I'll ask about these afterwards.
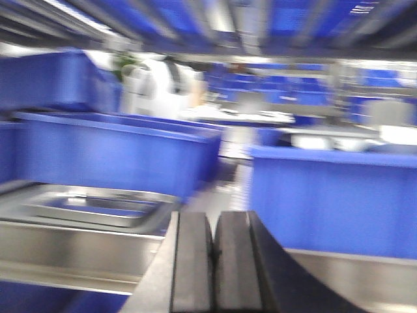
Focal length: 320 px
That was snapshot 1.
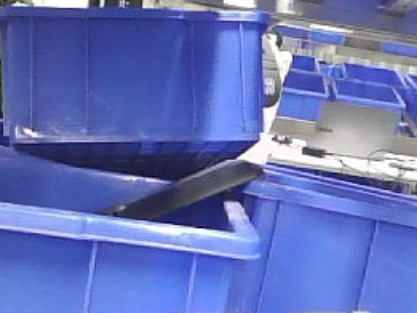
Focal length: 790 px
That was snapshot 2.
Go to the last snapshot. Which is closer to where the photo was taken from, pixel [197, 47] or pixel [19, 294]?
Pixel [19, 294].
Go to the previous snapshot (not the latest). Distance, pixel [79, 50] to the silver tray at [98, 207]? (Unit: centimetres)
Around 55.2 cm.
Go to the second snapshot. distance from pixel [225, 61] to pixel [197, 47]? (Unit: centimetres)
Around 4.3 cm.
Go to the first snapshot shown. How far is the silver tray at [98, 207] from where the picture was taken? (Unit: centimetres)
Around 70.1 cm.
